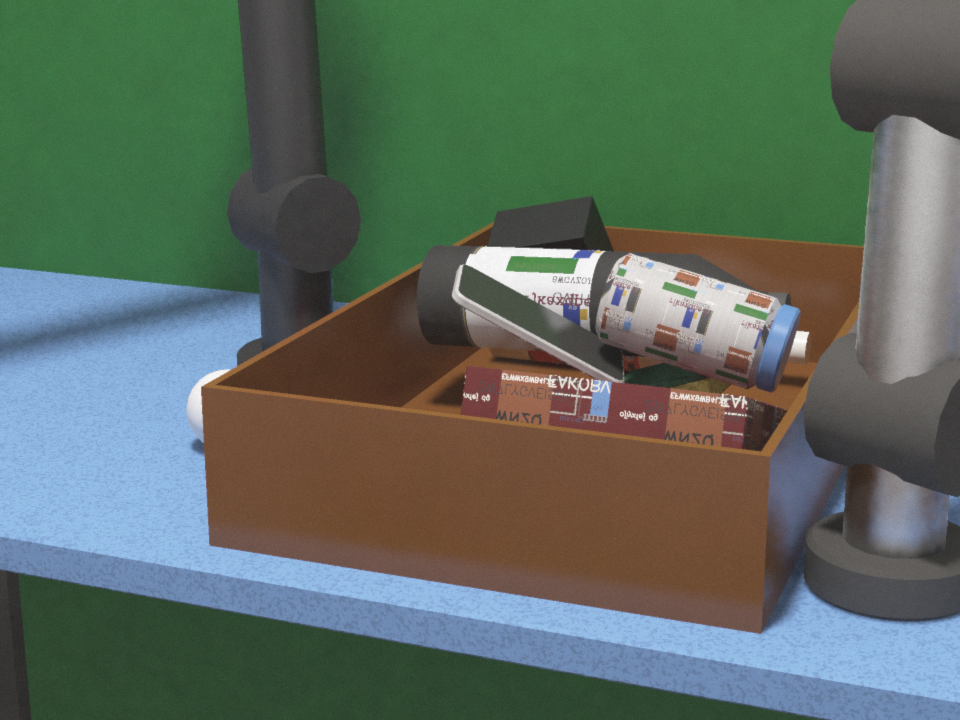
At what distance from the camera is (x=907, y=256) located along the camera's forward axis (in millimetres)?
1032

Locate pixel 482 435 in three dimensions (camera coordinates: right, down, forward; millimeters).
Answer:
(2, 49, 1091)

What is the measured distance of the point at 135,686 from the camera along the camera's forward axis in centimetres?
211.2

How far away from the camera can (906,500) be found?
3.520 ft

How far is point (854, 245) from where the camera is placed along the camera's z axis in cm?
157.4

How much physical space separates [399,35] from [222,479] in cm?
70.8

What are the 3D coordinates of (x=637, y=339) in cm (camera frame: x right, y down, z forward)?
(12.1, -1.6, 128.2)

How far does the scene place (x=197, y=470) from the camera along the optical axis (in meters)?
1.34

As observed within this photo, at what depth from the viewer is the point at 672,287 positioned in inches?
50.06

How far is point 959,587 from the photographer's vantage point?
1074 millimetres

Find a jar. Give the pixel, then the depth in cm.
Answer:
(696, 323), 126.0 cm

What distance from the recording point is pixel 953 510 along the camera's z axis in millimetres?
1256

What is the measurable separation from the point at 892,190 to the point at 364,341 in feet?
1.69

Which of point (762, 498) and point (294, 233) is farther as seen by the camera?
point (294, 233)

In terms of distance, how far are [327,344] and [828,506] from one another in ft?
1.35

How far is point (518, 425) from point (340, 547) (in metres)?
0.17

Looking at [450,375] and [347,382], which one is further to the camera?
[450,375]

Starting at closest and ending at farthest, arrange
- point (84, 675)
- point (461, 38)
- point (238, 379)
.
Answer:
point (238, 379) < point (461, 38) < point (84, 675)
